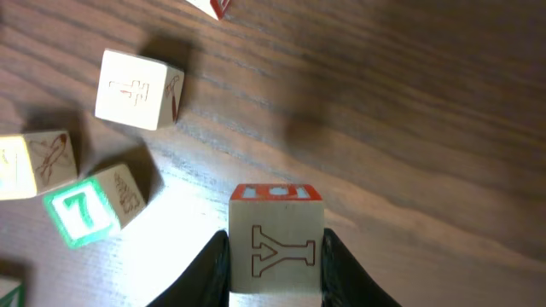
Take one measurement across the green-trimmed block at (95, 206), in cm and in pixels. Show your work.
Real size: about 3.0 cm
Opposite edges: (84, 180), (108, 236)
Size in the image = sqrt((108 - 84)^2 + (236 - 180)^2) = 61 px
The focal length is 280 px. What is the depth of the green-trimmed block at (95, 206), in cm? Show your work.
Depth = focal length * real size / size in the image = 280 * 3.0 / 61 = 13.8 cm
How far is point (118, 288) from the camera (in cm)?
17.5
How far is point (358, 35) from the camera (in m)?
0.15
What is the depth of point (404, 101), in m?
0.16
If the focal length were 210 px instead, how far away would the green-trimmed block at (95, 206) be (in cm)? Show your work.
Depth = focal length * real size / size in the image = 210 * 3.0 / 61 = 10.3 cm
